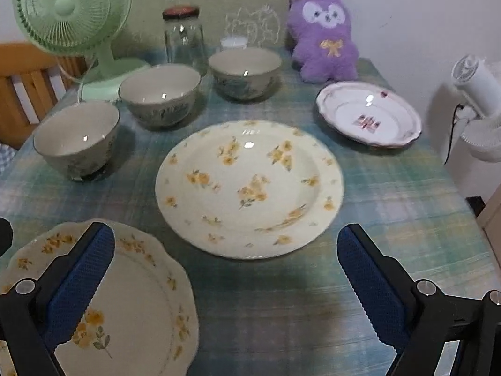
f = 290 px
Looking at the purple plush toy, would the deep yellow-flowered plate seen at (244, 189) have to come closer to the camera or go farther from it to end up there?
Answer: Farther
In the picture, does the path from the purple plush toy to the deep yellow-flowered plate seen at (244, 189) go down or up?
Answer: Down
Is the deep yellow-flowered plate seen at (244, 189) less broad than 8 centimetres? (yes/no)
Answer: No
